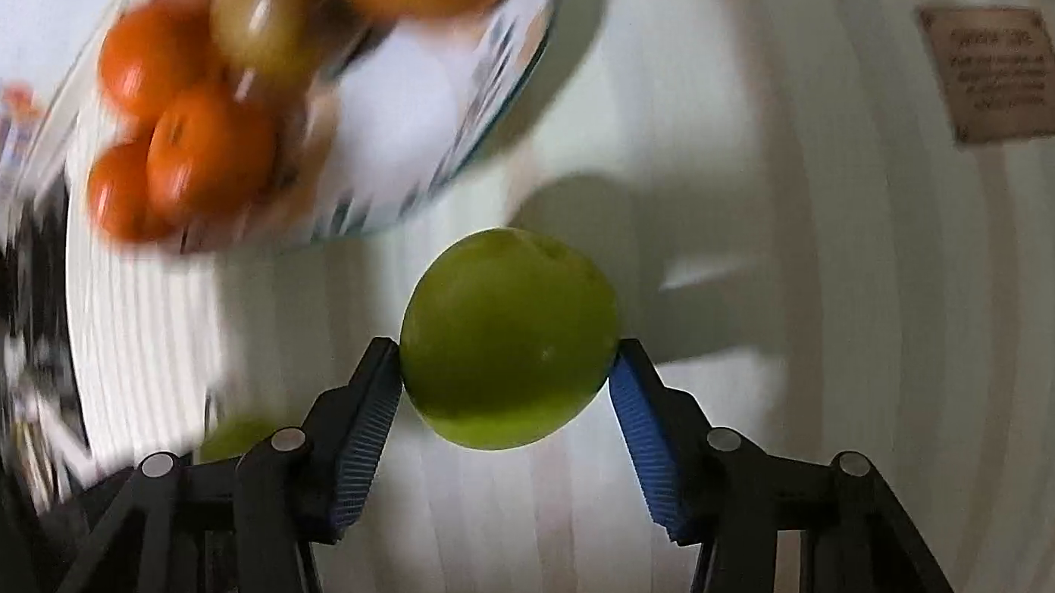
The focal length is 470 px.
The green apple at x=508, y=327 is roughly 5.0 centimeters across.
